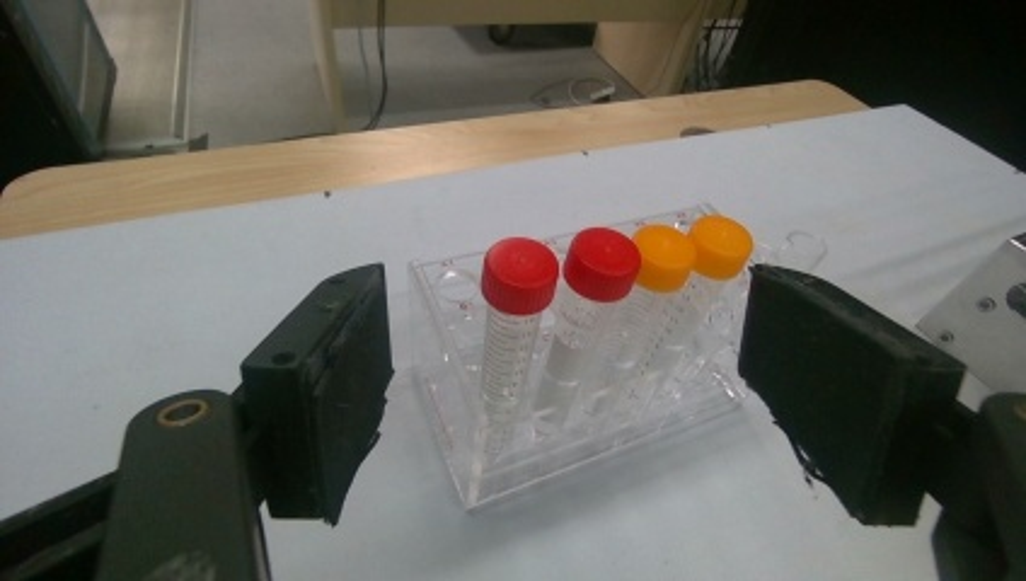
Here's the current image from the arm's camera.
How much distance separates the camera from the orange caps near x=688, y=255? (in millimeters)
163 mm
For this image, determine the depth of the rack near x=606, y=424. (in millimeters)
235 mm
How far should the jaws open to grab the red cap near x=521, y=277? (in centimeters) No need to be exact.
2 cm
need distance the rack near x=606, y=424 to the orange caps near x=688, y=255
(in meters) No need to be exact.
0.10 m
